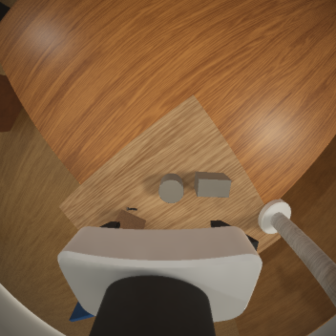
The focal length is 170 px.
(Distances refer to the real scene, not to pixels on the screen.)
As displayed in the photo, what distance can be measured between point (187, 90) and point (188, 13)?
19.0 cm

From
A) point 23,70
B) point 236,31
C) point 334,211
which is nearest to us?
point 236,31

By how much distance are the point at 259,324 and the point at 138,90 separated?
2.391 feet

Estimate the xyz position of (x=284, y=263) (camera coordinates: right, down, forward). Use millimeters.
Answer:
(409, 343, 459)

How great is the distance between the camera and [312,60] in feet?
0.91

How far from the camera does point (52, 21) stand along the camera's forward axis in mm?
274

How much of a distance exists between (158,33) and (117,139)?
244 millimetres

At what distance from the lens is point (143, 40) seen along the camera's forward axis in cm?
29.3

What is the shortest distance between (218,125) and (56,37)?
454 mm

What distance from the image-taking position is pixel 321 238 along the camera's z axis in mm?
403

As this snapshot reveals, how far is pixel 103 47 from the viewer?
0.30m

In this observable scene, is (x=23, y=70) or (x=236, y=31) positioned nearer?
(x=236, y=31)

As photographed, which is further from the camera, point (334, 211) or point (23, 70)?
point (334, 211)

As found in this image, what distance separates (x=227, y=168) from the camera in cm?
35.0

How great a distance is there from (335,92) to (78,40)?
0.68 meters

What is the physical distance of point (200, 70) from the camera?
0.31 m

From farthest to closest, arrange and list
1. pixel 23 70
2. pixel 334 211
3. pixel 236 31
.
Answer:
pixel 334 211
pixel 23 70
pixel 236 31

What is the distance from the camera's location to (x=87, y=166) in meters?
0.36

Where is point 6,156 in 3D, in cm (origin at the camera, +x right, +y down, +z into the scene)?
(-158.7, -8.9, 119.3)

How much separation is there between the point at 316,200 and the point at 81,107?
2.844 feet

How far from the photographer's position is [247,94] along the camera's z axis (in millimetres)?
312

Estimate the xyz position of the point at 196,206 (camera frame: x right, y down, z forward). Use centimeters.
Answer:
(6.1, 8.4, 37.2)
